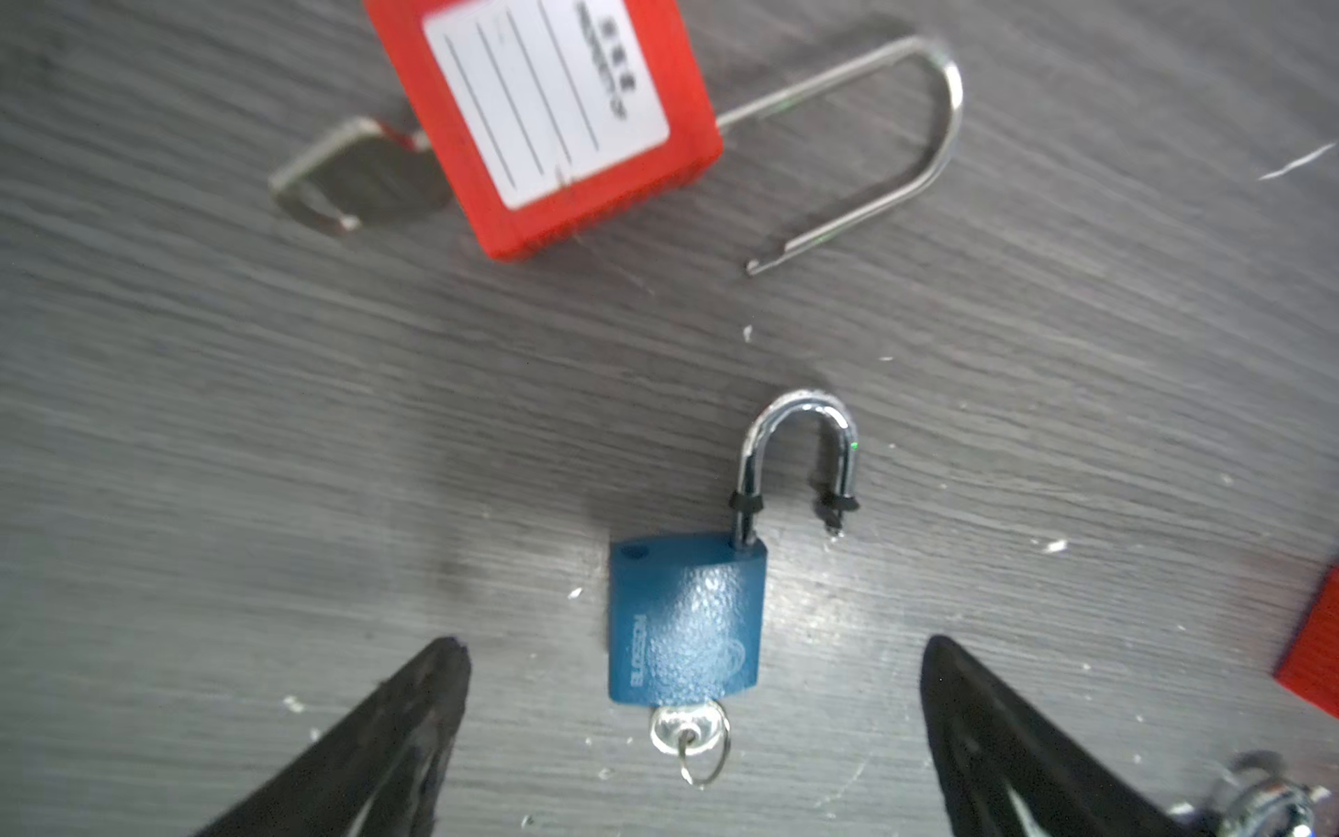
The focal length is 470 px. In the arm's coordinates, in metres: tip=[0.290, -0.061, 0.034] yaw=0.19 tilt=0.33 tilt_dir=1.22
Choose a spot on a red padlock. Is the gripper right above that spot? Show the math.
Red padlock: at (551, 116)
Where the gripper would land: (672, 624)
Gap right in the picture ~ -0.021 m
Gap up in the picture ~ 0.096 m
Picture right, in the arm's axes = (cos(yaw), sin(yaw)) = (cos(0.19), sin(0.19)) = (0.982, 0.189)
Picture up, in the arm's axes = (-sin(yaw), cos(yaw)) = (-0.189, 0.982)
Move = gap right * picture right + gap up * picture up = -0.021 * (0.982, 0.189) + 0.096 * (-0.189, 0.982) = (-0.039, 0.090) m
Goal = tip + move = (0.290, -0.061) + (-0.039, 0.090) = (0.251, 0.029) m
Distance to move = sqrt((-0.039)**2 + 0.090**2) = 0.098 m
Lined up (within 0.02 m)? 0.098 >= 0.02, so no
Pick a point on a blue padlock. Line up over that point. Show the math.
Blue padlock: at (684, 623)
Where the gripper would land: (672, 624)
Gap right in the picture ~ 0.002 m
Gap up in the picture ~ 0.001 m
Picture right, in the arm's axes = (cos(yaw), sin(yaw)) = (cos(0.19), sin(0.19)) = (0.982, 0.189)
Picture up, in the arm's axes = (-sin(yaw), cos(yaw)) = (-0.189, 0.982)
Move = gap right * picture right + gap up * picture up = 0.002 * (0.982, 0.189) + 0.001 * (-0.189, 0.982) = (0.002, 0.001) m
Goal = tip + move = (0.290, -0.061) + (0.002, 0.001) = (0.292, -0.060) m
Distance to move = sqrt(0.002**2 + 0.001**2) = 0.002 m
Lined up before moving (within 0.02 m)? 0.002 < 0.02, so yes
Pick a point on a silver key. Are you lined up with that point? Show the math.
Silver key: at (684, 727)
Where the gripper would land: (672, 624)
Gap right in the picture ~ 0.005 m
Gap up in the picture ~ -0.041 m
Picture right, in the arm's axes = (cos(yaw), sin(yaw)) = (cos(0.19), sin(0.19)) = (0.982, 0.189)
Picture up, in the arm's axes = (-sin(yaw), cos(yaw)) = (-0.189, 0.982)
Move = gap right * picture right + gap up * picture up = 0.005 * (0.982, 0.189) + (-0.041) * (-0.189, 0.982) = (0.013, -0.039) m
Goal = tip + move = (0.290, -0.061) + (0.013, -0.039) = (0.303, -0.100) m
Distance to move = sqrt(0.013**2 + (-0.039)**2) = 0.041 m
Lined up (within 0.02 m)? 0.041 >= 0.02, so no
